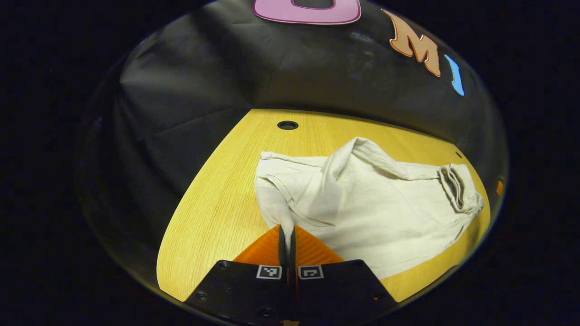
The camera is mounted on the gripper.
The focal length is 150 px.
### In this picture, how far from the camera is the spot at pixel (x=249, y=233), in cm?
Estimated at 14.4 cm.

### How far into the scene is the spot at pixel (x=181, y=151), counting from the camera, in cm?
40.9 cm from the camera.

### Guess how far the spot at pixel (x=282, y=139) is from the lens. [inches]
Around 12.1 in.

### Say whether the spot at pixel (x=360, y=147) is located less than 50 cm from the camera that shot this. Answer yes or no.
Yes

